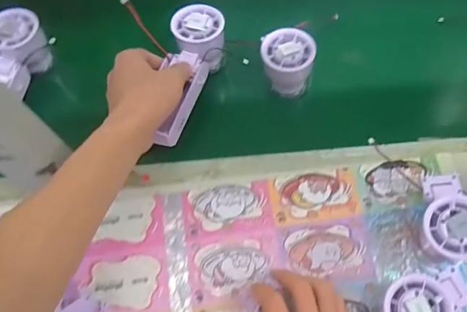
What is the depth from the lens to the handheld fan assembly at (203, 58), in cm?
46.3
